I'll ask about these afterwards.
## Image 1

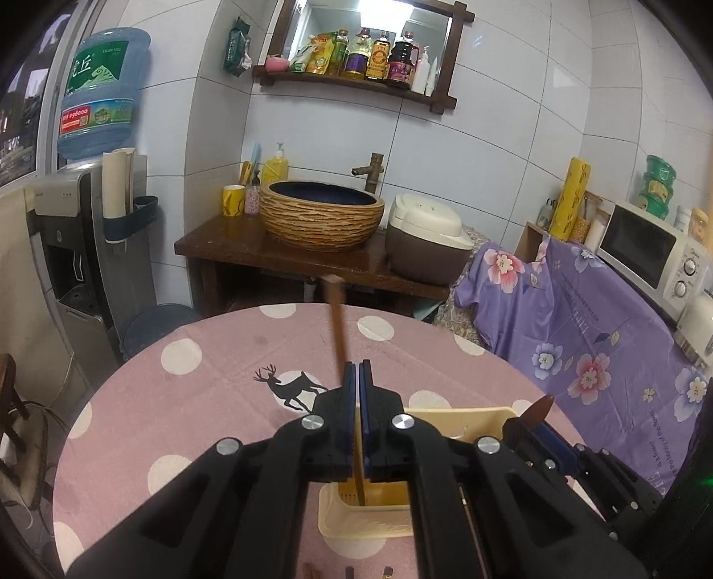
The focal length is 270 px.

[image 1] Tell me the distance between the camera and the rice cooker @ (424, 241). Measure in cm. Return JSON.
{"answer_cm": 61.8}
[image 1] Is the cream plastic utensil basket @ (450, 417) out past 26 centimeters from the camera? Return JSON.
{"answer": false}
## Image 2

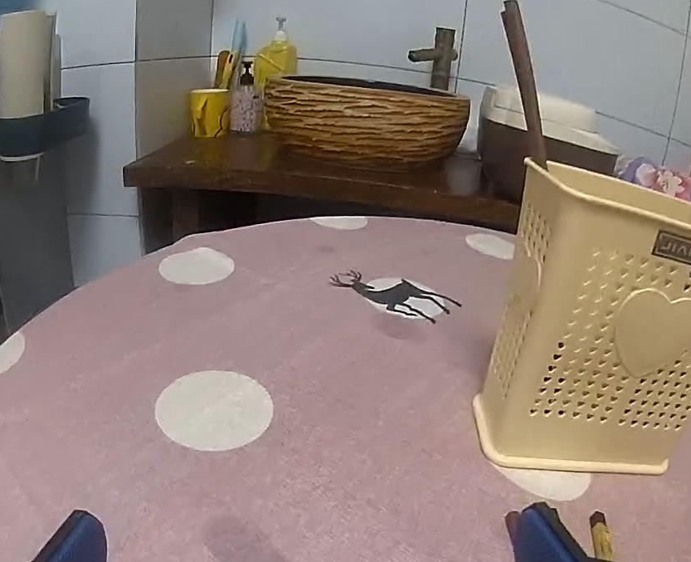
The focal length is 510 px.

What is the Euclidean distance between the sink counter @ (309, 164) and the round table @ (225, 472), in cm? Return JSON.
{"answer_cm": 68.7}
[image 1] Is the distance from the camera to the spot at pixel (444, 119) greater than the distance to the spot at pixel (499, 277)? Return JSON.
{"answer": true}
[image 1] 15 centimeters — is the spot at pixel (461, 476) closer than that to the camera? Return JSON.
{"answer": true}
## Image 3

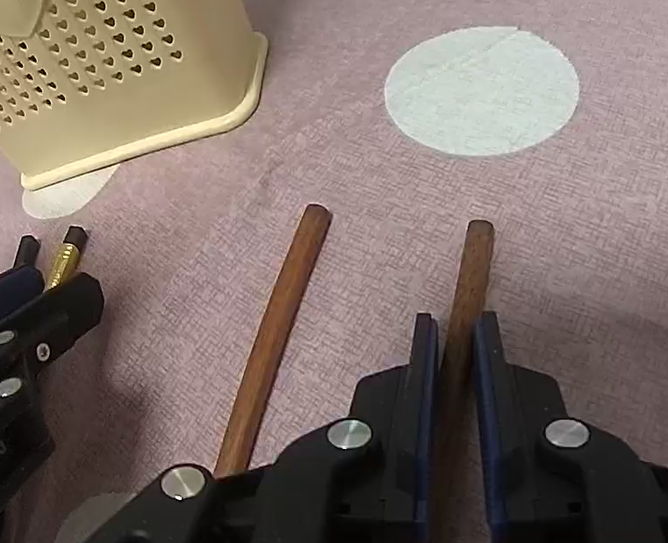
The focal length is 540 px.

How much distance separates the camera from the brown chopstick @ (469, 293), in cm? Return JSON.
{"answer_cm": 13.6}
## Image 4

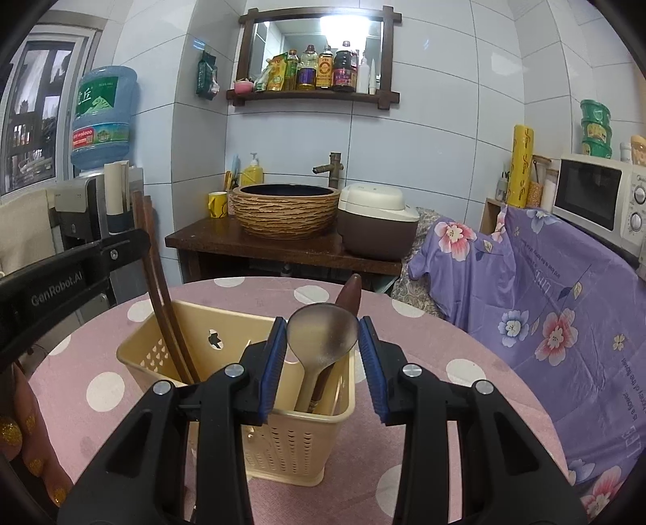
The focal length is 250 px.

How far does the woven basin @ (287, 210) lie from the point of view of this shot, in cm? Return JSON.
{"answer_cm": 70.3}
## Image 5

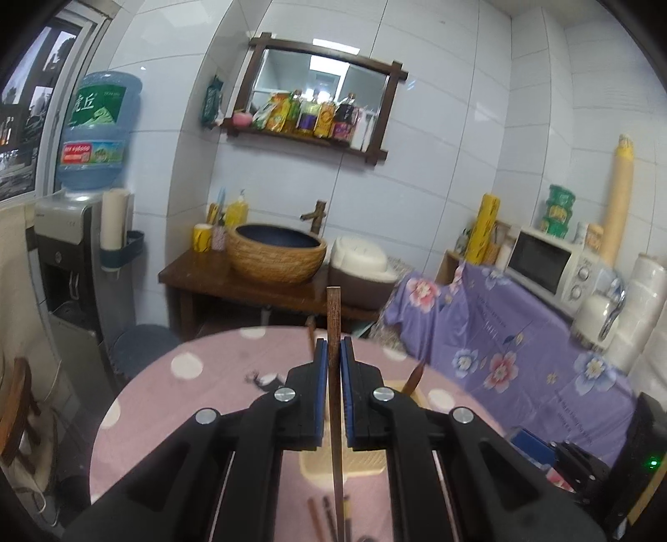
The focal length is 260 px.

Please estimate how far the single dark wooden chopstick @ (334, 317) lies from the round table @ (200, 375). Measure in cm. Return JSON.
{"answer_cm": 42.3}
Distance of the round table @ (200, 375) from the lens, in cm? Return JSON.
{"answer_cm": 41.7}
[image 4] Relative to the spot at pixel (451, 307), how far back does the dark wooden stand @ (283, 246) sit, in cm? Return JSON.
{"answer_cm": 11.4}
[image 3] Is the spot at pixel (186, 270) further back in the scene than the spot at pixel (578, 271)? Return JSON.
{"answer": true}
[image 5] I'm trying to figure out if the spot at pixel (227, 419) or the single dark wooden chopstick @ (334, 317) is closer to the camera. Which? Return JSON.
{"answer": "spot at pixel (227, 419)"}
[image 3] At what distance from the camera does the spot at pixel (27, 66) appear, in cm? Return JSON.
{"answer_cm": 17.5}
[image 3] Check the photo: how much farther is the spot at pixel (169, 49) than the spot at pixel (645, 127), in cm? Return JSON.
{"answer_cm": 2.9}
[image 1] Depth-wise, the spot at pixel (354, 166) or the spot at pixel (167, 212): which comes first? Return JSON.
{"answer": "spot at pixel (167, 212)"}
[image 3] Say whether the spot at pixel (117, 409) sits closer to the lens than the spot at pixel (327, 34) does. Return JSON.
{"answer": true}
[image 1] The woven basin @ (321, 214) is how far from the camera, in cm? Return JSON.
{"answer_cm": 64.8}
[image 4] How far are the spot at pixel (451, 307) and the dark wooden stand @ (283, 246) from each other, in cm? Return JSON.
{"answer_cm": 51.4}
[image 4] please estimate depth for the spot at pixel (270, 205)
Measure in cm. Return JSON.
{"answer_cm": 69.5}
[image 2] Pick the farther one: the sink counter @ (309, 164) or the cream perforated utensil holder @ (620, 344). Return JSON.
{"answer": "sink counter"}
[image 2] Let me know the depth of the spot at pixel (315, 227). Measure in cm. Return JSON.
{"answer_cm": 56.1}
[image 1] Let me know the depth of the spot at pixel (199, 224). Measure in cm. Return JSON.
{"answer_cm": 77.1}
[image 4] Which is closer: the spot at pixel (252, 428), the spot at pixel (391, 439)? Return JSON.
{"answer": "spot at pixel (252, 428)"}
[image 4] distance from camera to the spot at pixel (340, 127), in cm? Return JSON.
{"answer_cm": 96.9}
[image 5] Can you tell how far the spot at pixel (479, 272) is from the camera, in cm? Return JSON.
{"answer_cm": 104.9}
